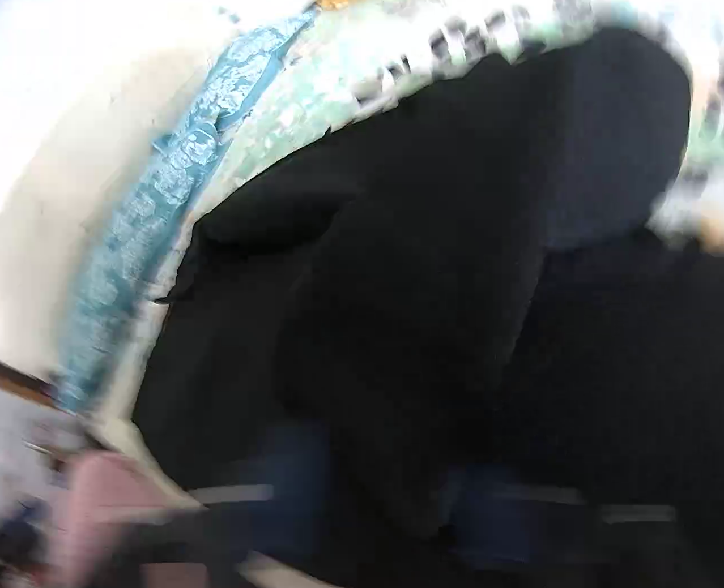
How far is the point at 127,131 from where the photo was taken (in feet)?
2.758

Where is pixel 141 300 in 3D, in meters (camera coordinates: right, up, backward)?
(-0.488, 0.001, -0.663)

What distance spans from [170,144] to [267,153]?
2.444 feet

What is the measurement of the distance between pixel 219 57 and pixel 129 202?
778 mm

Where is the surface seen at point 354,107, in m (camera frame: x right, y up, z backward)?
(-0.010, 0.211, -0.354)

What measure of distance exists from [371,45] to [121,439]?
0.697 meters

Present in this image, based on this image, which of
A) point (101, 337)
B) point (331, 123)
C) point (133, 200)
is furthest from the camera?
point (133, 200)

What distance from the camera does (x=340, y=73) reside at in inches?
18.56

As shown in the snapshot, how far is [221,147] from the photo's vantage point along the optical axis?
0.738 meters

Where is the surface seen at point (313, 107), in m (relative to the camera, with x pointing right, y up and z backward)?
(-0.073, 0.276, -0.458)

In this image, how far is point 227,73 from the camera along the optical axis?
94.6 cm

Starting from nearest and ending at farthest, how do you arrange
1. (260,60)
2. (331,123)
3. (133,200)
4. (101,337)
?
(331,123) → (101,337) → (133,200) → (260,60)

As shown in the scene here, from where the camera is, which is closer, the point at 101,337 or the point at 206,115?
the point at 101,337

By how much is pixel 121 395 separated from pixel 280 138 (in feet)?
1.581

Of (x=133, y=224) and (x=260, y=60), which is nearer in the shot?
(x=133, y=224)

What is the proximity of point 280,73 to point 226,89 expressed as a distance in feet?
0.552

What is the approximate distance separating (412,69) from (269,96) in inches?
24.89

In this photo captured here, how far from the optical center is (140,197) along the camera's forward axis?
72.4 centimetres

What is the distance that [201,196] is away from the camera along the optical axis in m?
0.671

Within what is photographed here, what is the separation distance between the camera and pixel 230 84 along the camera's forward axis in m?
0.871

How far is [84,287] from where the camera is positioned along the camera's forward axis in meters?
0.665

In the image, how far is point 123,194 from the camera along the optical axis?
32.81 inches
